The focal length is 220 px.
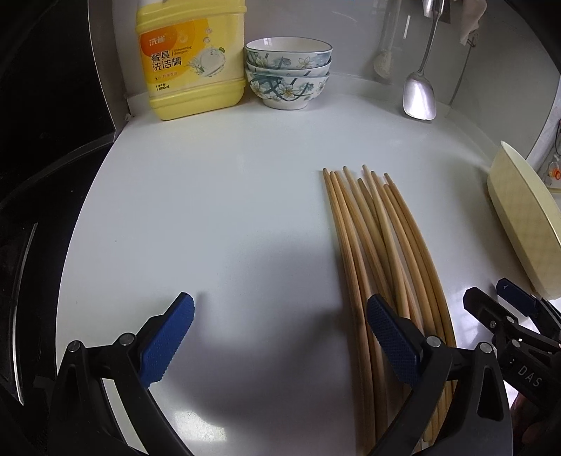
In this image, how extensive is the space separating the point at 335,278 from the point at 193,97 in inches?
10.82

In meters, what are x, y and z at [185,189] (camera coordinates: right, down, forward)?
(-0.082, -0.038, 0.171)

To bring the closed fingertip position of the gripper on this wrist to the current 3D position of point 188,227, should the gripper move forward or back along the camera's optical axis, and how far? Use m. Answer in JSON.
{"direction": "forward", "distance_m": 0.019}

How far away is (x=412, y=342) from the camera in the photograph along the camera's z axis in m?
0.064

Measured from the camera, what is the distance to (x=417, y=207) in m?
0.179

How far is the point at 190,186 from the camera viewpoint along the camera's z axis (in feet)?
0.570

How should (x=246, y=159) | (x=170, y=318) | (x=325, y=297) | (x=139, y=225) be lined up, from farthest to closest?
(x=246, y=159) → (x=139, y=225) → (x=325, y=297) → (x=170, y=318)

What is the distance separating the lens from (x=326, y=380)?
0.322 feet

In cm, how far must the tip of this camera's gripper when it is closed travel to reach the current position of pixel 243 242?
4.1

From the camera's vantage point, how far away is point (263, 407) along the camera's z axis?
8.8 cm

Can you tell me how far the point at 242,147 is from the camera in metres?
0.208

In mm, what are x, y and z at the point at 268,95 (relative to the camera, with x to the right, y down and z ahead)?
(-15, -182, 241)

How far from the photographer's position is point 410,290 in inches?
4.99

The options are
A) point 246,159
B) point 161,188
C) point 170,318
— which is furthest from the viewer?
point 246,159

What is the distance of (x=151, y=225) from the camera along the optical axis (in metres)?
0.149

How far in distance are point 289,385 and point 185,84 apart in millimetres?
321

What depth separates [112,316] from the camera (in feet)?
0.348

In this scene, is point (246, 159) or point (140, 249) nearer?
point (140, 249)

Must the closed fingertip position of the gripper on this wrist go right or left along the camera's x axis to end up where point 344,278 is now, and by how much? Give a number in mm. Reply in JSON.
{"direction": "right", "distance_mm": 43}

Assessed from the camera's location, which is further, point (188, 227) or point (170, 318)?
point (188, 227)

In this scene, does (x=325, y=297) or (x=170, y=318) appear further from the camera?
(x=325, y=297)

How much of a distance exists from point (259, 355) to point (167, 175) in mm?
174

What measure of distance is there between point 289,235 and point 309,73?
0.207m

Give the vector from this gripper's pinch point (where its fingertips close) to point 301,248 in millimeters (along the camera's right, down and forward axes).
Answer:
(14, -25, 15)

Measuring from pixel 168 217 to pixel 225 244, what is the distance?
55 millimetres

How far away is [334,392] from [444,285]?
12.0cm

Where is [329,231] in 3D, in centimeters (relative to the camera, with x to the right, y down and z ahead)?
(3.6, -0.2, 15.5)
